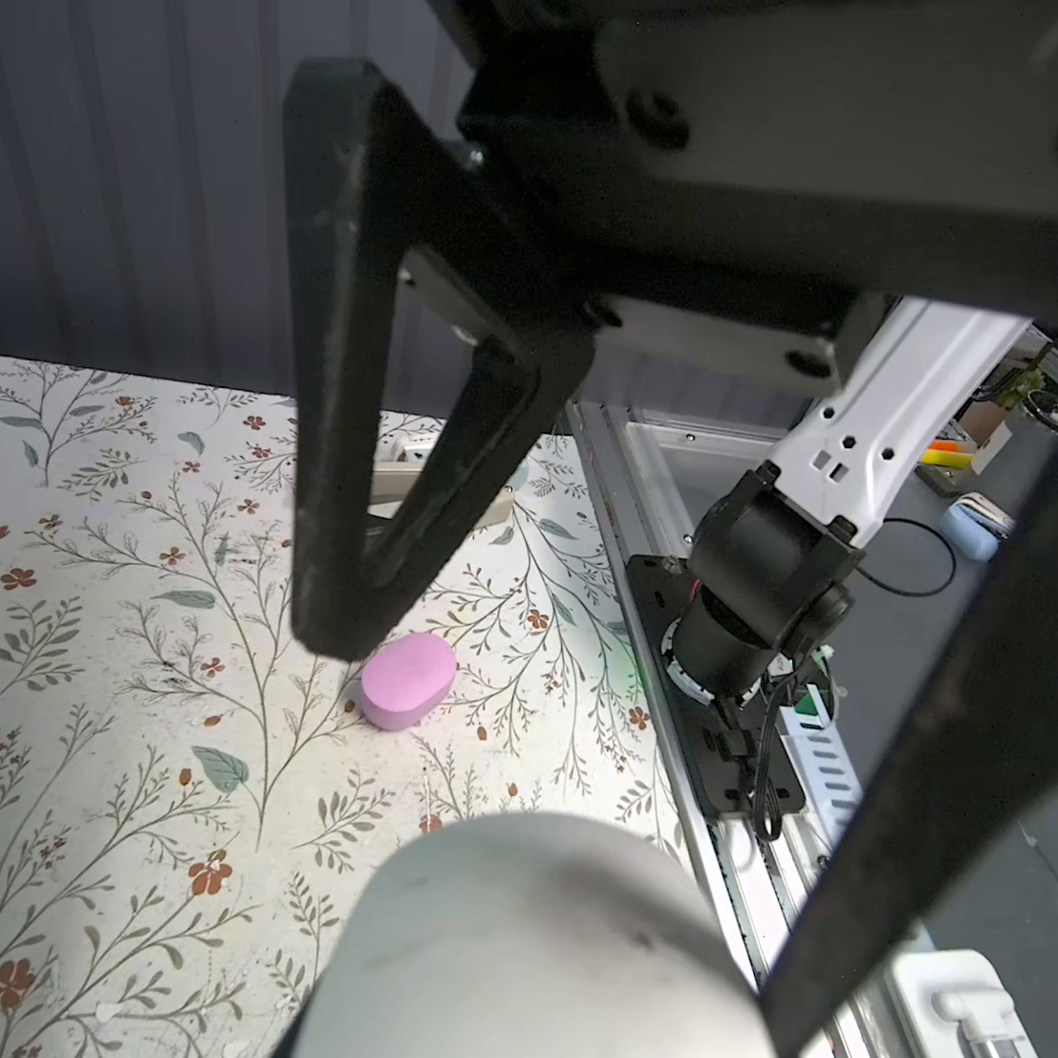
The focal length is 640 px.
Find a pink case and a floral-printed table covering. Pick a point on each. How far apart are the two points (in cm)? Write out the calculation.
Pink case: at (407, 679), depth ≈ 36.8 cm
Floral-printed table covering: at (6, 818), depth ≈ 29.4 cm
Offset in the image plane ≈ 17.7 cm
Depth offset = 36.8 − 29.4 = 7.4 cm
Distance = √(offset in the image plane² + depth offset²) = √(17.7² + 7.4²) = 19.2 cm
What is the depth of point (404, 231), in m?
0.083
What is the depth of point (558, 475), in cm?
56.9
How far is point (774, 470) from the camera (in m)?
0.343
